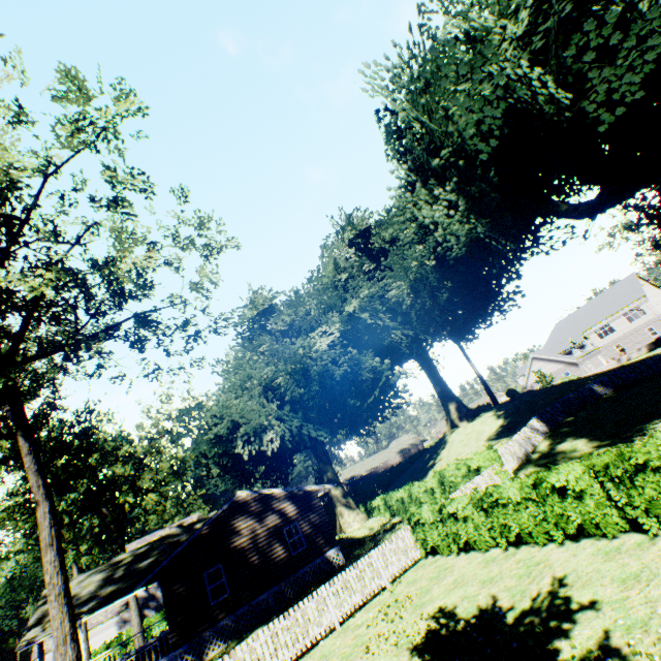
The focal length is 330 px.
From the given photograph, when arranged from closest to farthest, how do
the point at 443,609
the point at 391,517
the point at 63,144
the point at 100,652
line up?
the point at 443,609 → the point at 63,144 → the point at 391,517 → the point at 100,652

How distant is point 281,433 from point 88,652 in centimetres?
2689

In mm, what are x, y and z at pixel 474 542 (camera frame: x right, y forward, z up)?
(5320, 12203, -7837)

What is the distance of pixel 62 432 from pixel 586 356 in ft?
225

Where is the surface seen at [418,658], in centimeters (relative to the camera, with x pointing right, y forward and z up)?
(208, 780, -774)

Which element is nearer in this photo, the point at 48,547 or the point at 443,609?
the point at 443,609

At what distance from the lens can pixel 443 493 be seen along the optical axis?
22641 mm

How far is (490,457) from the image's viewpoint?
19.1 m

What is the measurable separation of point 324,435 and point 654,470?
23.4 meters

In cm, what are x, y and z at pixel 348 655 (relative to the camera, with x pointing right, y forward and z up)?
(53, 968, -951)

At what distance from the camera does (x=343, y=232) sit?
4397 centimetres

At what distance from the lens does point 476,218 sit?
55.6ft

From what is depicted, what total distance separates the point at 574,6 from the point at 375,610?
20.8 metres

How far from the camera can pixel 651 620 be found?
5551 mm

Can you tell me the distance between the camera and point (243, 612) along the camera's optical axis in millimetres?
18344

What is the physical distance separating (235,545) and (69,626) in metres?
10.4

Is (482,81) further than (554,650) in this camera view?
Yes

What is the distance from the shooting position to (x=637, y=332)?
54062 mm

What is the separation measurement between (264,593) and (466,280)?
28.4 meters

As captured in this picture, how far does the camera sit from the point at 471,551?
1248 cm

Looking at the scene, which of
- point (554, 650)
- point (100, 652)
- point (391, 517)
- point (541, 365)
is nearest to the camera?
point (554, 650)

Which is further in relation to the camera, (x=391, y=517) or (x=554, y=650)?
(x=391, y=517)

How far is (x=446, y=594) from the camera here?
1017cm
